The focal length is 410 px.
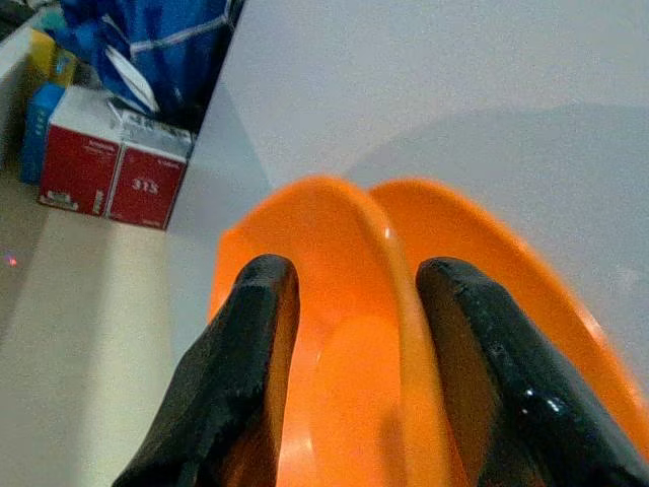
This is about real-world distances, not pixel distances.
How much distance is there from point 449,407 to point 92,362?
22.61 inches

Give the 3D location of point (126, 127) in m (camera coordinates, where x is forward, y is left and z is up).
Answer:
(0.676, 0.328, 0.184)

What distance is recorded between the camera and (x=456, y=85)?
169 mm

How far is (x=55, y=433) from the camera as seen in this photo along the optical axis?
0.448 m

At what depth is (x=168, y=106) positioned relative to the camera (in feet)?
2.244

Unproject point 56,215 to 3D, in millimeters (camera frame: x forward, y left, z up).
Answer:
(710, 466, 40)

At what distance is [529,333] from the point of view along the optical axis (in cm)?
6.6

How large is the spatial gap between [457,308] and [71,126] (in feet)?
2.486

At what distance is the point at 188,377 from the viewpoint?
0.207ft

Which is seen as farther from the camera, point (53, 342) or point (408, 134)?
point (53, 342)

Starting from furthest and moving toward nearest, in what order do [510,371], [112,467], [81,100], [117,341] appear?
[81,100] → [117,341] → [112,467] → [510,371]

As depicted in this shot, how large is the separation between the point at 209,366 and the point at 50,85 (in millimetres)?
870

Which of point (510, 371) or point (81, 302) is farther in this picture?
point (81, 302)

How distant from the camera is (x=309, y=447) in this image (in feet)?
0.627

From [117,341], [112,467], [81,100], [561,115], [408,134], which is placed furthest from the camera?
[81,100]

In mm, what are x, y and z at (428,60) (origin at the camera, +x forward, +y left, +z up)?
(188, -48, 82)

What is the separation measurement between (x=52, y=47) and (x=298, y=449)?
888mm

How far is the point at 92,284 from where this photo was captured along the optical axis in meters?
0.635

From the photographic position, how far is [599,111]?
119 millimetres

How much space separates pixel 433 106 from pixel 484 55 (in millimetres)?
28

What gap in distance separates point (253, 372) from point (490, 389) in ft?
0.119

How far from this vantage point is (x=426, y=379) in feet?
0.264
